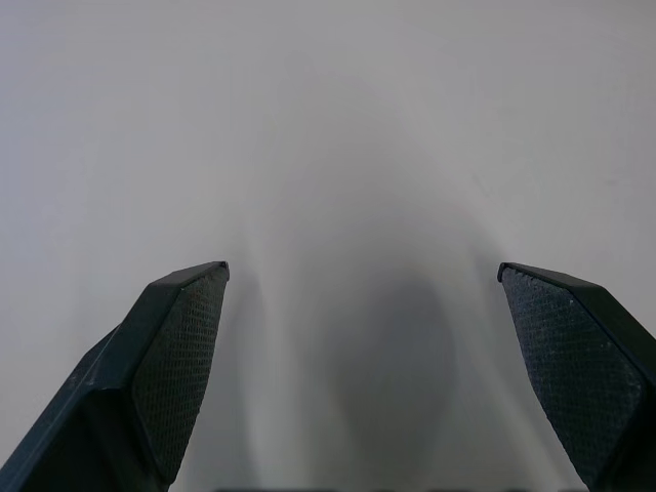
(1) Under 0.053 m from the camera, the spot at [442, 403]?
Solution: no
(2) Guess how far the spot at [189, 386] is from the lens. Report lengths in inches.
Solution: About 3.0 in from the camera.
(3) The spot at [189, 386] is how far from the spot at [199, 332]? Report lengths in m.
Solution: The distance is about 0.011 m.
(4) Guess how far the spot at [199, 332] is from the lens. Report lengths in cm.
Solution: Looks like 8.1 cm.
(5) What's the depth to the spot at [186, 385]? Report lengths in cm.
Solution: I'd say 7.4 cm.
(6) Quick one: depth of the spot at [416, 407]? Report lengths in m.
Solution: Roughly 0.102 m from the viewpoint.
